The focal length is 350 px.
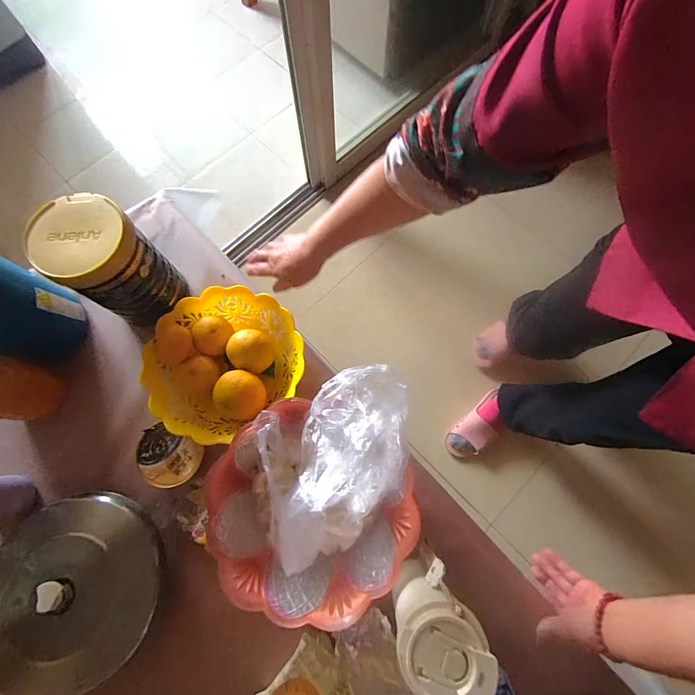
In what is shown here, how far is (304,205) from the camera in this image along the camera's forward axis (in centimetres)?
121.0

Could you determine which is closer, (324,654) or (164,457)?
(324,654)

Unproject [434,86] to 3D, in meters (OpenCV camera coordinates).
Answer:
(0.321, -0.962, 1.292)

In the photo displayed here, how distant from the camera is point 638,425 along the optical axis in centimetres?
54.7

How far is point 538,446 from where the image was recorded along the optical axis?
988 mm

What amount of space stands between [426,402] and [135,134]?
1.85 meters

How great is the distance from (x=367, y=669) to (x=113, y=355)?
0.60 meters

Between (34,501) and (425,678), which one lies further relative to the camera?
(34,501)

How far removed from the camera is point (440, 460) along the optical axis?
1.04 metres

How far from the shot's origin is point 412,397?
43.25 inches

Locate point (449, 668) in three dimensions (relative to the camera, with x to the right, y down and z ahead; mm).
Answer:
(96, 305, 333)

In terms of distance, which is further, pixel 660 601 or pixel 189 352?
pixel 189 352

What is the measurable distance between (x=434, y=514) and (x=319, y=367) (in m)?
0.60

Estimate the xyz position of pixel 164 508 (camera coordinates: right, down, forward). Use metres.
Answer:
(-0.278, 0.244, 0.533)

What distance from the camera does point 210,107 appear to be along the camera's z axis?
171.9cm

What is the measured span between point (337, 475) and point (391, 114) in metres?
1.33

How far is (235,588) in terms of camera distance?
42.9 cm

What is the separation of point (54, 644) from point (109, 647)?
0.210 ft

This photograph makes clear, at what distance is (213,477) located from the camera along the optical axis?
0.45m

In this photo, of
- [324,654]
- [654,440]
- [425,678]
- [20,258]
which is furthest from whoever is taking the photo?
[20,258]

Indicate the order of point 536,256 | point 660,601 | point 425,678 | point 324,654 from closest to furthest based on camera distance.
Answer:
point 425,678, point 660,601, point 324,654, point 536,256

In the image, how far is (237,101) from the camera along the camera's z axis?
5.658 ft

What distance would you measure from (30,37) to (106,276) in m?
1.64
